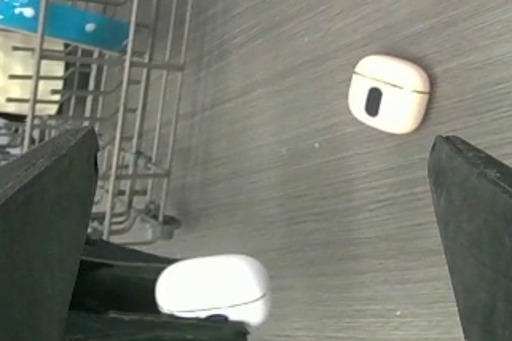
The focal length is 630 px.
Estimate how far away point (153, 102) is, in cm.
61.0
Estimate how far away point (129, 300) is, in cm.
30.6
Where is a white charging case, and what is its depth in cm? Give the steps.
Pixel: (228, 284)
Opposite edges: (158, 278), (268, 294)
Span in the image = sqrt((268 - 158)**2 + (294 - 278)**2) = 111 px
Physical span ~ 5.3 cm
Distance = focal length * physical span / span in the image = 630 * 5.3 / 111 = 30.1 cm
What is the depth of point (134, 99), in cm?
63.5
